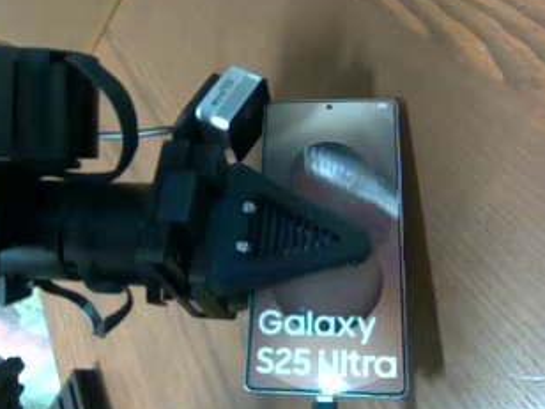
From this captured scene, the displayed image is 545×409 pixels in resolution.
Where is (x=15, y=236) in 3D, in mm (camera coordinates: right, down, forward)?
(-132, 16, 299)

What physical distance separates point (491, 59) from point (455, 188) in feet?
0.230

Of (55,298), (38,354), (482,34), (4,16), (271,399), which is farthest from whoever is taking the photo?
(38,354)

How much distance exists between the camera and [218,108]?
1.048ft

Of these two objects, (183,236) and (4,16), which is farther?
(4,16)

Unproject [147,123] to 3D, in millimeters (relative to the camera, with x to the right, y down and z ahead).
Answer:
(-121, -80, 558)

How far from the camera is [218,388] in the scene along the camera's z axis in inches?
15.49

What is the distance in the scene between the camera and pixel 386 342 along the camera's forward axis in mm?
277

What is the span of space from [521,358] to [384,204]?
9.8cm

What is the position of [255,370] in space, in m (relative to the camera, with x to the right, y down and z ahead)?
(-0.008, 0.081, 0.283)

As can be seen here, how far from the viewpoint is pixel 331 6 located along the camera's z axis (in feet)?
1.299

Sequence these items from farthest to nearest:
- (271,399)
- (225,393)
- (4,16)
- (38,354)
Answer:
(38,354) > (4,16) > (225,393) > (271,399)

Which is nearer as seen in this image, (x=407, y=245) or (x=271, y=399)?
(x=407, y=245)

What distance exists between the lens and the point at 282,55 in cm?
42.4

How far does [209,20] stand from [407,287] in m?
0.328

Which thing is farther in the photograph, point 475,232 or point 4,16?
point 4,16

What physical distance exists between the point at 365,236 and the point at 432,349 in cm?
6.4

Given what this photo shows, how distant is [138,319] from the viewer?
1.603ft

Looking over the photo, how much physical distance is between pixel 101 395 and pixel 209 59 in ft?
1.004

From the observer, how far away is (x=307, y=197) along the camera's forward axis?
31.2 centimetres

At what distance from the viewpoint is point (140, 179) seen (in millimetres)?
542

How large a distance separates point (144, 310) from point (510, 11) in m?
0.355

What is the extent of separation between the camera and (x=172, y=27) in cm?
56.7
